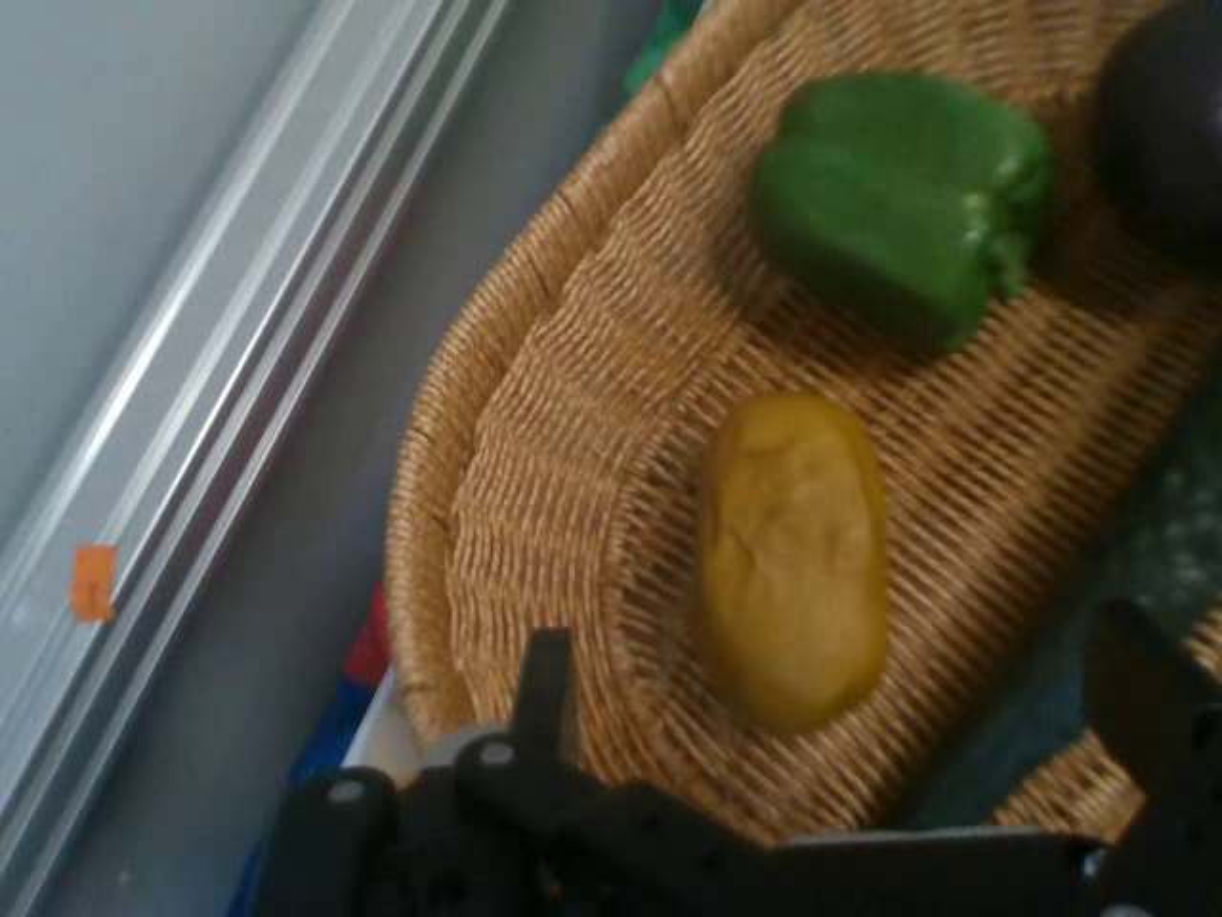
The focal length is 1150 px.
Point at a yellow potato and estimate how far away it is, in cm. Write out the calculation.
Location: (791, 558)
Endpoints: (792, 394), (792, 734)
Apparent size = 734 - 394 = 340 px
Physical size: about 9.6 cm
Distance from the camera = focal length * physical size / apparent size = 1150 * 9.6 / 340 = 32.5 cm
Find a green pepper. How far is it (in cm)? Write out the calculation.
Location: (900, 201)
Endpoints: (776, 130), (1028, 261)
Apparent size = sqrt((1028 - 776)^2 + (261 - 130)^2) = 284 px
Physical size: about 8.4 cm
Distance from the camera = focal length * physical size / apparent size = 1150 * 8.4 / 284 = 34.0 cm
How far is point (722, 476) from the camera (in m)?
0.33
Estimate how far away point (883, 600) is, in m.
0.32
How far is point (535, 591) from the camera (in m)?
0.36
